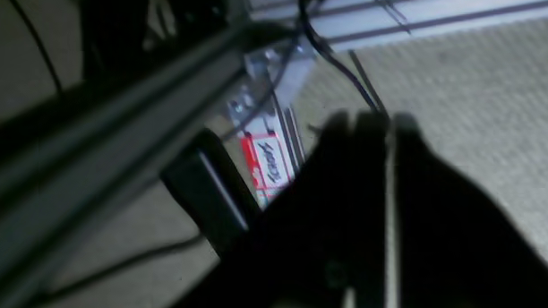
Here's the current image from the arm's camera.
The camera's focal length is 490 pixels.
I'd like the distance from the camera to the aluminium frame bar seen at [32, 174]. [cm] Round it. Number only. 29
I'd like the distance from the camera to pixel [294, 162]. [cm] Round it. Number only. 68
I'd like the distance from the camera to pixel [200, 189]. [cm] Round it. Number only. 73
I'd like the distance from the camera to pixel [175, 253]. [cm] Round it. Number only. 95
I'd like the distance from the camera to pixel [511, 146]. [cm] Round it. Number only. 64
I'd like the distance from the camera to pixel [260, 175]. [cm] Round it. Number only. 70
